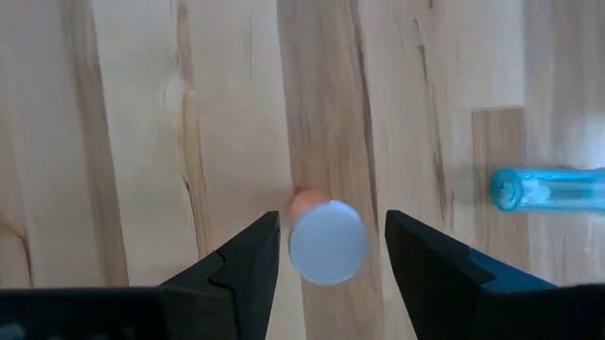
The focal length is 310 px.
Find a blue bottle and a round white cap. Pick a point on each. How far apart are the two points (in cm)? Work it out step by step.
Blue bottle: pixel (548, 188), depth: about 16.0 cm
Round white cap: pixel (327, 242), depth: about 10.0 cm
Offset in the image plane: about 12.1 cm
Depth offset = 16.0 - 10.0 = 6.0 cm
Distance = sqrt(offset in the image plane^2 + depth offset^2) = sqrt(12.1^2 + 6.0^2) = 13.5 cm
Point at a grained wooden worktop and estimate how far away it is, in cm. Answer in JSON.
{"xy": [142, 142], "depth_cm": 15.2}
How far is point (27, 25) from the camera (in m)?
0.14
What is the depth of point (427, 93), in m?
0.16
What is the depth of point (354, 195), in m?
0.16
